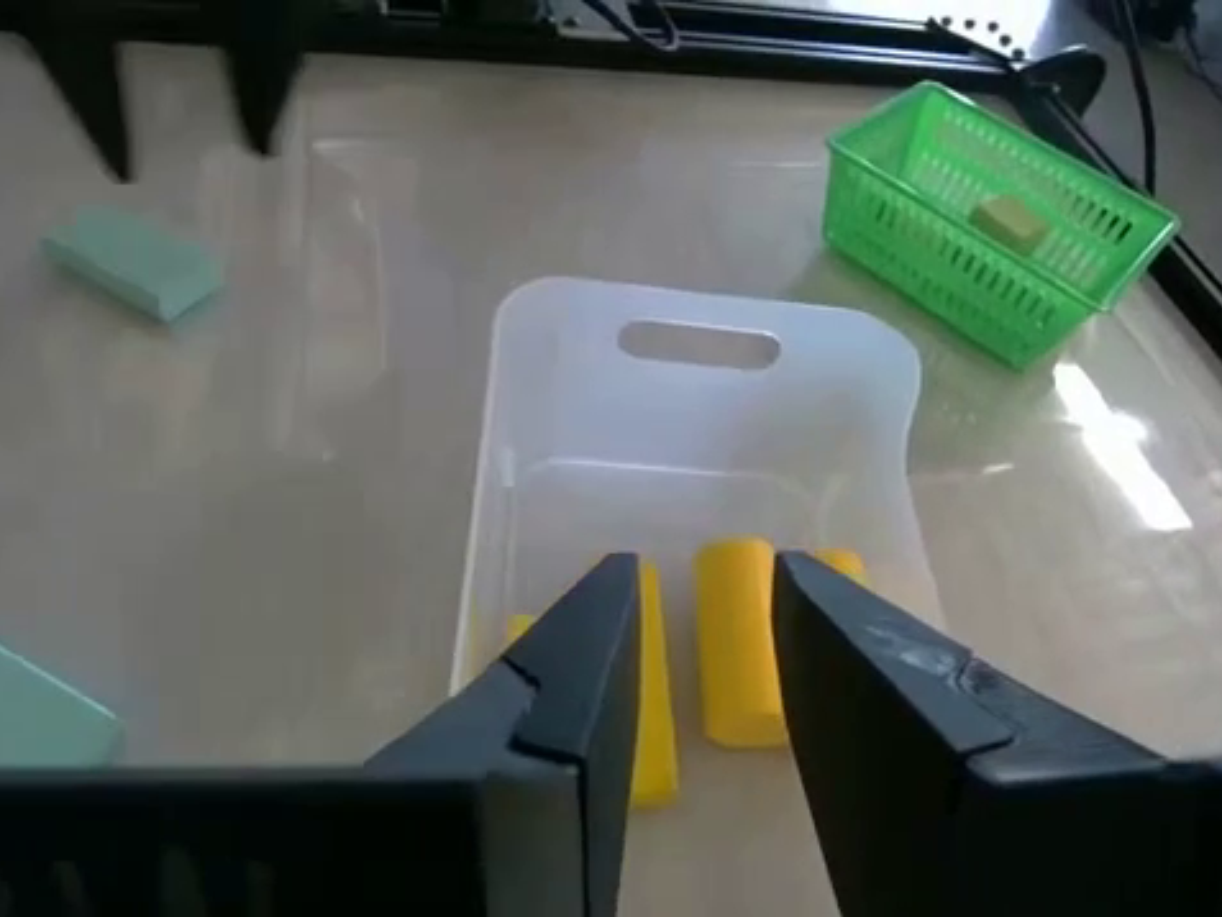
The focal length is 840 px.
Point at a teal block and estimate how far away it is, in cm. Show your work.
Position in the image: (114, 247)
Edges: (65, 226), (205, 296)
Size in pixels = √((205 − 65)² + (296 − 226)²) = 157 px
Real size ≈ 6.6 cm
Distance from the camera = focal length × real size ÷ size in pixels = 840 × 6.6 ÷ 157 = 35.3 cm
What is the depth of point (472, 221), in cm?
40.4
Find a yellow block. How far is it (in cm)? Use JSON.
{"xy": [659, 746], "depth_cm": 23.8}
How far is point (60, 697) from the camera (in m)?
0.226
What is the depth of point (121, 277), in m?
0.327
